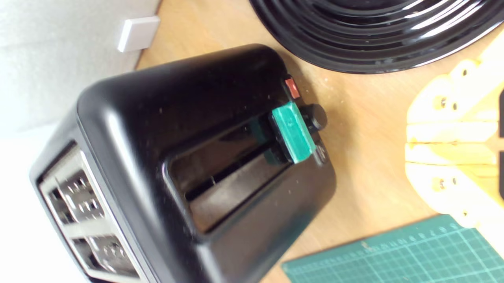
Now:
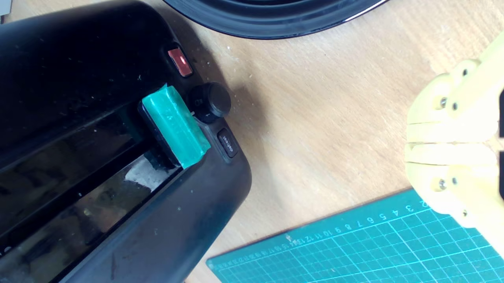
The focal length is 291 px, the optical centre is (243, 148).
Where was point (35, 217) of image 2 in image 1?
[217, 174]
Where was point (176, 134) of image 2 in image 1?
[292, 137]
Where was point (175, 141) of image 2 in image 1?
[291, 142]
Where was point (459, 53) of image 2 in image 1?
out of view
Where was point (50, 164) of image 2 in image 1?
[224, 145]
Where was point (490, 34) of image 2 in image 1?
out of view
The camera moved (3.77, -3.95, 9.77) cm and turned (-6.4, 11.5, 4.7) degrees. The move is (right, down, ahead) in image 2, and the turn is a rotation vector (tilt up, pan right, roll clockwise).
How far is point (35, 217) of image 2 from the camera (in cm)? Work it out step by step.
Match in image 1: (217, 174)
Lens distortion: small
Without the rotation = (217, 174) rotated by (6.4, -11.5, -4.7) degrees = (157, 146)
Disparity in x = 157 - 35 = 122 px
Pixels from centre = 157 - 243 = -86 px
Depth = (focal length * move right - pixels from centre * move ahead) / disparity = (291 * 3.77 - (-86) * 9.77) / 122 = (1097.07 - (-840.22)) / 122 = 1937.29 / 122 = 15.9 cm
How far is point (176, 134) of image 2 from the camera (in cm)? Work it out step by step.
Match in image 1: (292, 137)
Lens distortion: small
Without the rotation = (292, 137) rotated by (6.4, -11.5, -4.7) degrees = (231, 103)
Disparity in x = 231 - 176 = 55 px
Pixels from centre = 231 - 243 = -12 px
Depth = (focal length * move right - pixels from centre * move ahead) / disparity = (291 * 3.77 - (-12) * 9.77) / 55 = (1097.07 - (-117.24)) / 55 = 1214.31 / 55 = 22.1 cm
